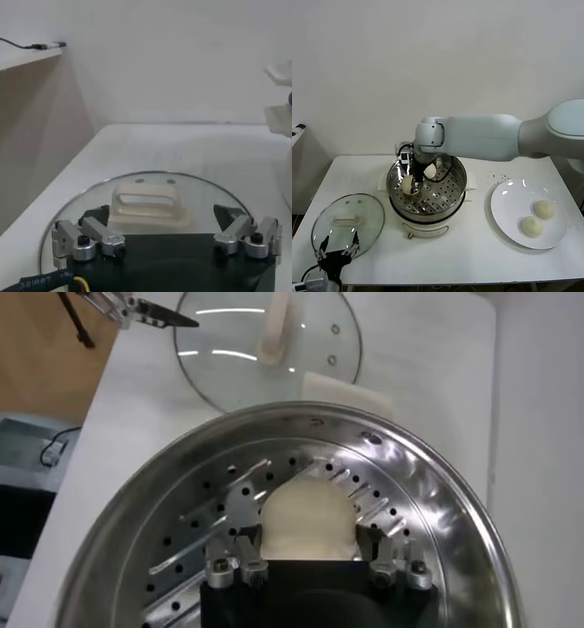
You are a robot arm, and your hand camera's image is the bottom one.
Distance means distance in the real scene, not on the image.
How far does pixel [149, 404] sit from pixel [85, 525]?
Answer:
16.6 centimetres
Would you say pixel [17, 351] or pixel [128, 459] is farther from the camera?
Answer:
Pixel [17, 351]
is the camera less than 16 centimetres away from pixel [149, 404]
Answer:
No
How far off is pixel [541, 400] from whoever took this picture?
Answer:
42.5 centimetres
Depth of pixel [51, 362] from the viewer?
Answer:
108.3 centimetres
